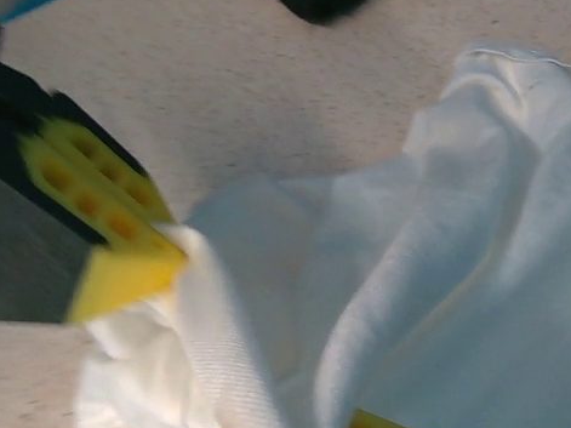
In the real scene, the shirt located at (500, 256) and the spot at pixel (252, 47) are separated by 0.278 m, point to point.
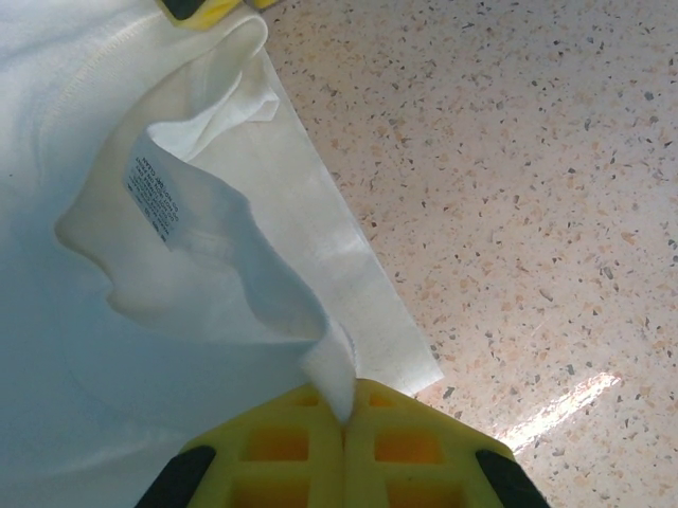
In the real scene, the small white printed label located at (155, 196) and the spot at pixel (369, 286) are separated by 0.084 m, point to point.
